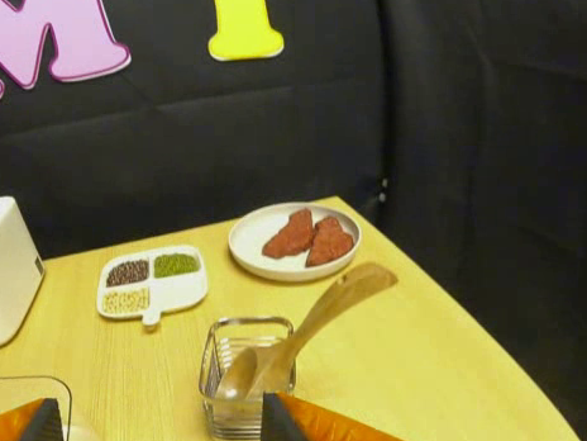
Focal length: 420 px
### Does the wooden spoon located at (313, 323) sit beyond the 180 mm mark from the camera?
yes

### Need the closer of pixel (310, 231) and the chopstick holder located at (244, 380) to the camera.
chopstick holder located at (244, 380)

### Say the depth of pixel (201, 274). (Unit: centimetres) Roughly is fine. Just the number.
56

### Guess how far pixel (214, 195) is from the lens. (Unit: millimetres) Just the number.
839

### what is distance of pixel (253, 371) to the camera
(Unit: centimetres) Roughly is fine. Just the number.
30

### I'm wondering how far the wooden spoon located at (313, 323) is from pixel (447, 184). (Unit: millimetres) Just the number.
770

